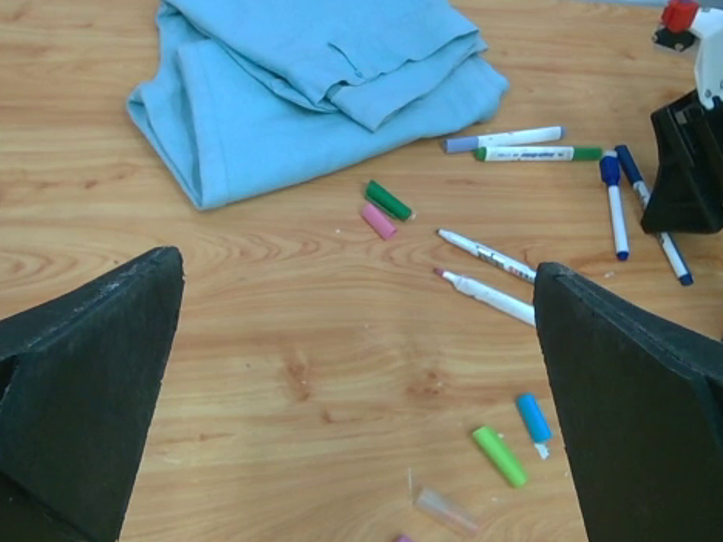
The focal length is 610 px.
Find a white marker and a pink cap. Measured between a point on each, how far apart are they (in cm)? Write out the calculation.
White marker: pixel (519, 269), depth: about 46.4 cm
Pink cap: pixel (374, 218), depth: about 46.8 cm
Gap in the image plane: about 11.8 cm
Depth gap = 46.8 - 46.4 = 0.4 cm
Total distance = sqrt(gap in the image plane^2 + depth gap^2) = sqrt(11.8^2 + 0.4^2) = 11.8 cm
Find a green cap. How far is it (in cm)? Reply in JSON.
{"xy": [492, 443], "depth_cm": 38.3}
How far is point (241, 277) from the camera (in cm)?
42.7
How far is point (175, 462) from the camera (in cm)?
35.3
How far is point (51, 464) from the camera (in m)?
0.089
